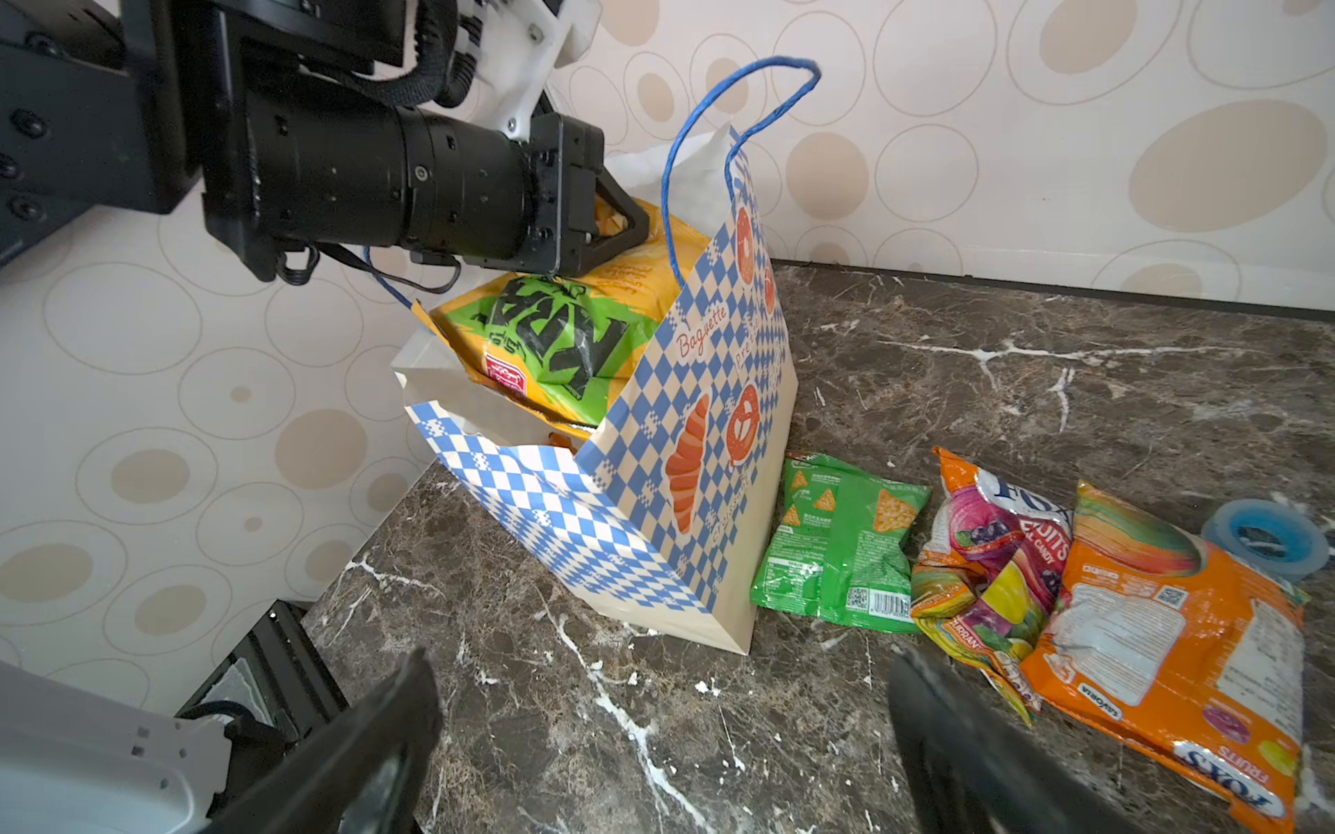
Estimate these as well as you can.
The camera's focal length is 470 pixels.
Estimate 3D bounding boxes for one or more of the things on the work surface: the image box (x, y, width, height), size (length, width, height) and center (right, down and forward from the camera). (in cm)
1. blue checkered paper bag: [407, 129, 389, 524]; [24.6, 11.7, 27.3]; [3.0, 3.7, 33.8] cm

